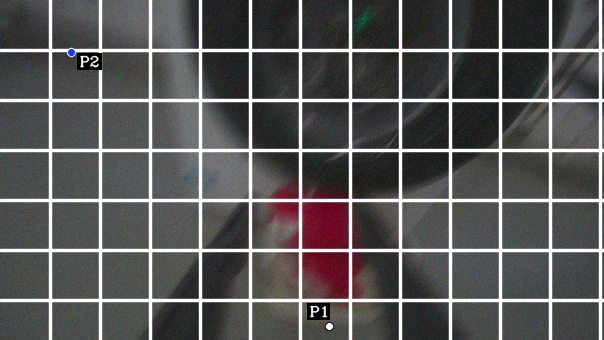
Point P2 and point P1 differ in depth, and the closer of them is point P1.
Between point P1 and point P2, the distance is 176.9 centimeters.
